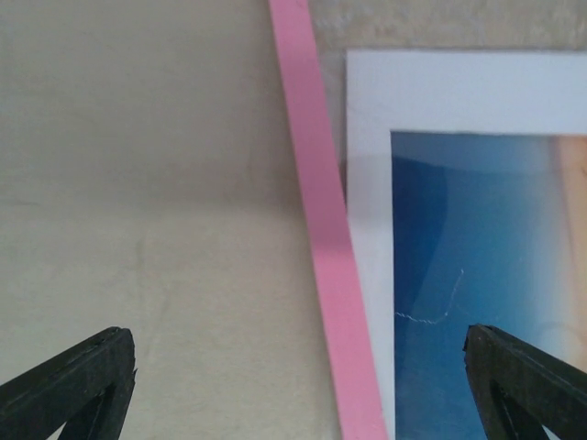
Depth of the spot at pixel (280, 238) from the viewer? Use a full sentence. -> The z-distance from the camera to the spot at pixel (280, 238) is 19.9 cm.
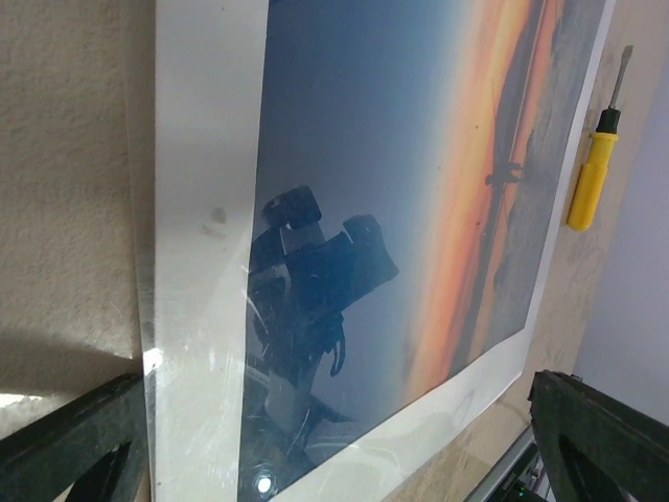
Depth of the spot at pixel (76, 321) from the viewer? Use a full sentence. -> The z-distance from the camera to the spot at pixel (76, 321) is 8.2 cm.
